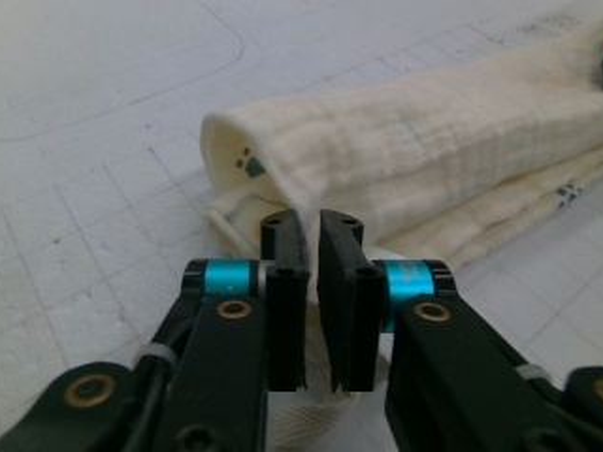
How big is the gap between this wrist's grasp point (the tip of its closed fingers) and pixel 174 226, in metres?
0.06

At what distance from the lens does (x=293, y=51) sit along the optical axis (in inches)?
8.90

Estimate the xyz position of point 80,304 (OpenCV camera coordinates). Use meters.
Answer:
(-0.069, 0.025, 0.123)

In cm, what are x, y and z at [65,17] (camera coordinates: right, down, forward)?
(-13.4, -11.8, 21.9)

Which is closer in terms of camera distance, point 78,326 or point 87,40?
point 78,326

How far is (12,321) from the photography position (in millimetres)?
116

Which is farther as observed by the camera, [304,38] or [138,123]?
[304,38]

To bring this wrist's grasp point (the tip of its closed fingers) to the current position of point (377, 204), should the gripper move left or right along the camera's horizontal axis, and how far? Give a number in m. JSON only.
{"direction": "right", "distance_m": 0.022}

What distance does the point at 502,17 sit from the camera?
0.28 metres

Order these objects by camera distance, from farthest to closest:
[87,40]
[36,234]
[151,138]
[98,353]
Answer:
[87,40]
[151,138]
[36,234]
[98,353]

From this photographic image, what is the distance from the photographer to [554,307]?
0.15 metres

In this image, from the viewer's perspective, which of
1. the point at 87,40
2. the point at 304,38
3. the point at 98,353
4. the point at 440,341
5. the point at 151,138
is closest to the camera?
the point at 440,341

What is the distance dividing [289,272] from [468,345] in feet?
0.11

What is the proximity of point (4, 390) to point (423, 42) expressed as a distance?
10.31 inches

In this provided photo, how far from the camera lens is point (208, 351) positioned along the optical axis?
0.189 ft

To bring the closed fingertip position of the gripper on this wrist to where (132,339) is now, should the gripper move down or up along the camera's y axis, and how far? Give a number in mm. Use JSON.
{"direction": "down", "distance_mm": 27}

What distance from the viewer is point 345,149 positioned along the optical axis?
12.2 centimetres

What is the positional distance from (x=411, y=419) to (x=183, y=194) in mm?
115

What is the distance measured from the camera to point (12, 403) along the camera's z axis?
0.10 metres

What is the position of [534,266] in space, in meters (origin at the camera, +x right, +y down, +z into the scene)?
(0.085, 0.015, 0.157)

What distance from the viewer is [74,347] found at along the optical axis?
114 millimetres

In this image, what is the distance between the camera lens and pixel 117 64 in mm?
199

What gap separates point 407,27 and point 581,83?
10.3cm

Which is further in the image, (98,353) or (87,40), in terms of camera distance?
(87,40)

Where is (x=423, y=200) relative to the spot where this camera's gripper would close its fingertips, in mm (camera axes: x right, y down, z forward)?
(37, -15, 16)

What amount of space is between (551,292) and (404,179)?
0.07 m

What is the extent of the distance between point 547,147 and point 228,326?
160 millimetres
